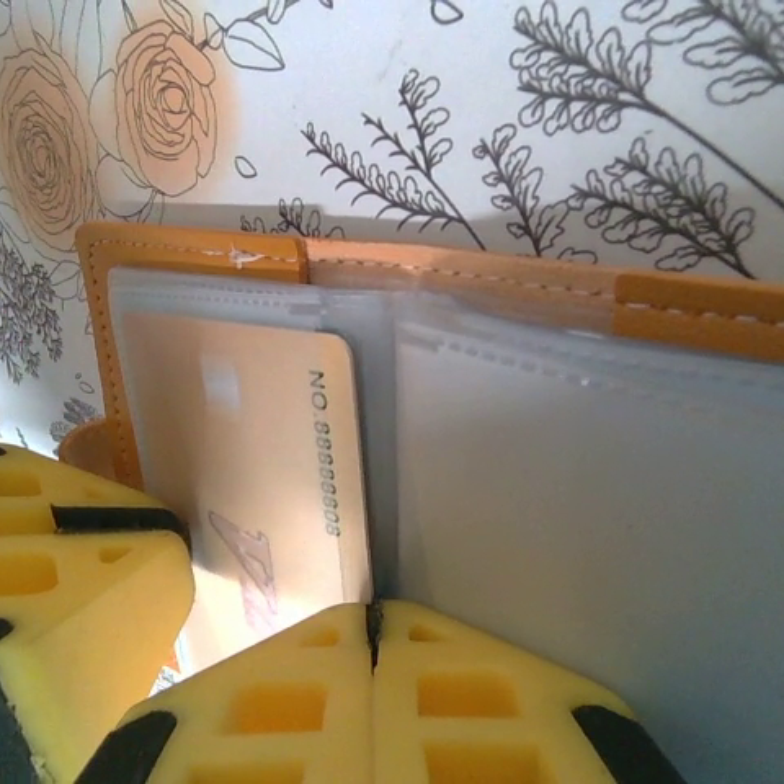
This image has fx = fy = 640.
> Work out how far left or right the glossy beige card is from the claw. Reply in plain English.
Relative to the jaws, the side-to-side position of the glossy beige card is 1.9 centimeters left.
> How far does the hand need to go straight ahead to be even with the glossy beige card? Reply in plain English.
Along the tool axis, the glossy beige card sits beyond the tool tip by 1.8 centimeters.
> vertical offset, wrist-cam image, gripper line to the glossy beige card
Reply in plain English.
Aligning the fingers with the glossy beige card, as seen in the wrist camera, takes a vertical move of 2.7 centimeters up.
